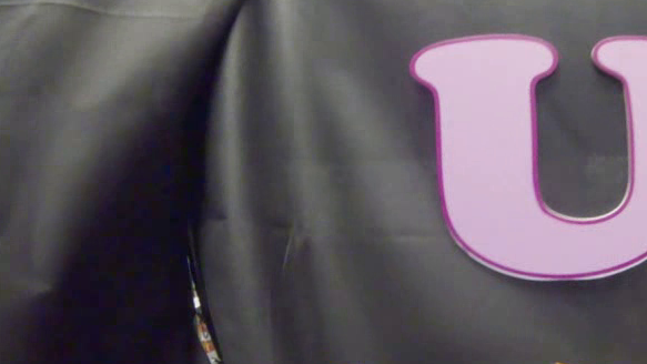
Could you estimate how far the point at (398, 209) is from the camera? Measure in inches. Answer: approx. 14.9 inches
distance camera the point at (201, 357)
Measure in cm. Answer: approx. 35.0 centimeters
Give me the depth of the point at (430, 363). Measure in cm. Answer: approx. 34.5 centimeters
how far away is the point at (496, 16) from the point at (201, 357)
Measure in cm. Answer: approx. 53.7 centimeters
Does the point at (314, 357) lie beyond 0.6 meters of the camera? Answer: no
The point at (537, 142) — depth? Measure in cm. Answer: approx. 31.0 centimeters
